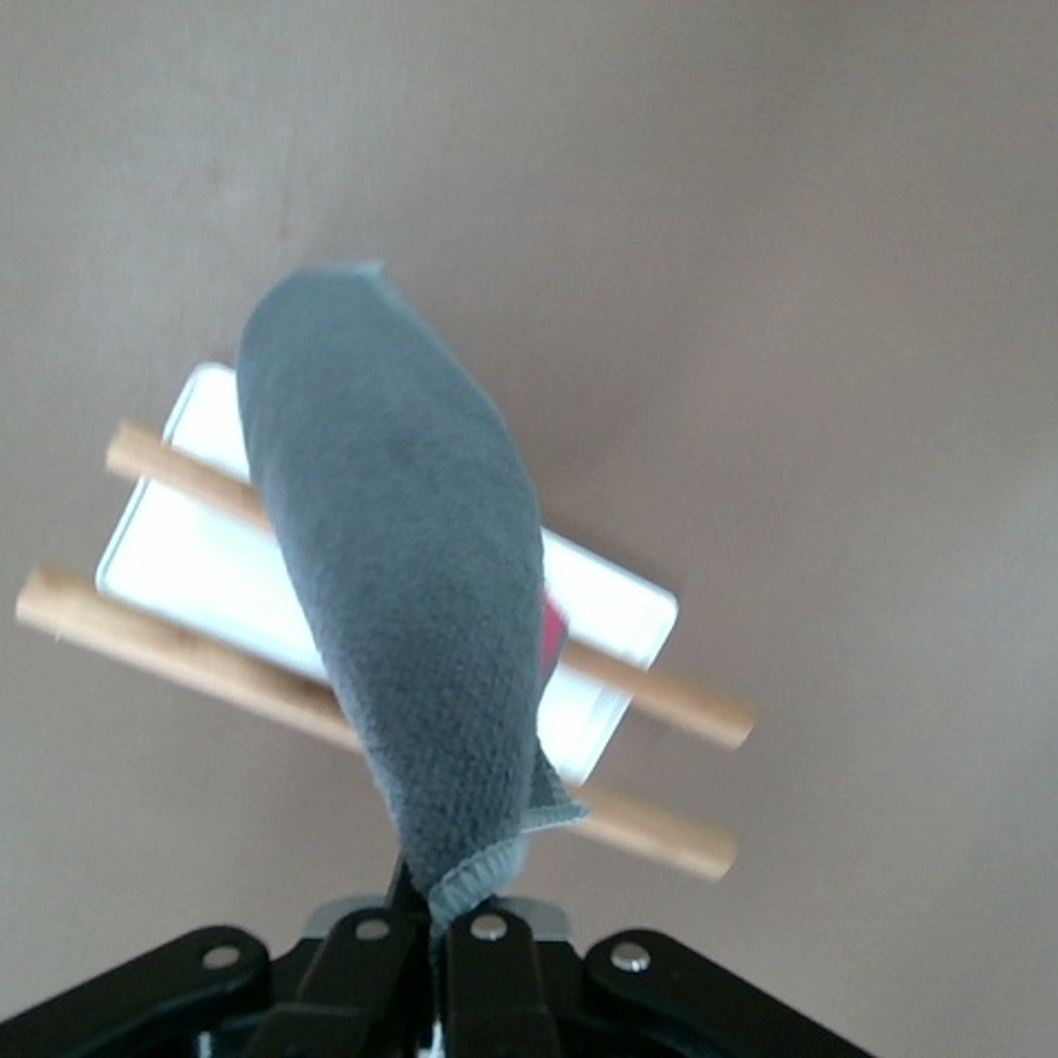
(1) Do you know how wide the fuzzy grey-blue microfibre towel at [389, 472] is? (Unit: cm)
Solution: around 4.7 centimeters
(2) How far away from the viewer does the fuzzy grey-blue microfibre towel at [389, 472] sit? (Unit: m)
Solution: around 0.165 meters
